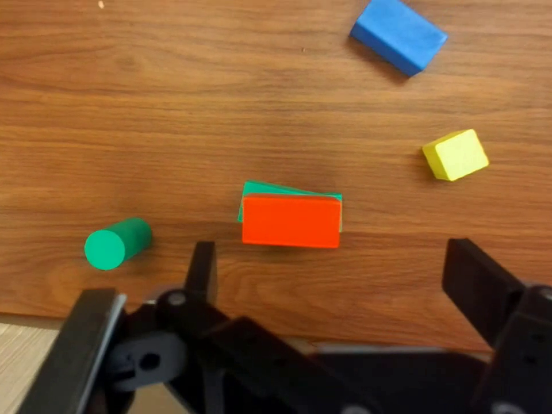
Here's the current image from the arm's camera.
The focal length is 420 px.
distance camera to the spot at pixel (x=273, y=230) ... 0.27 m
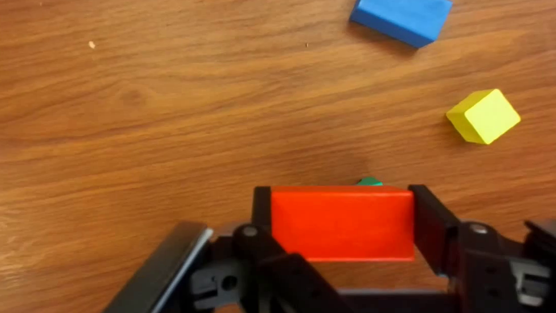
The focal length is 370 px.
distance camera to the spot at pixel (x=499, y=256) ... 0.10 m
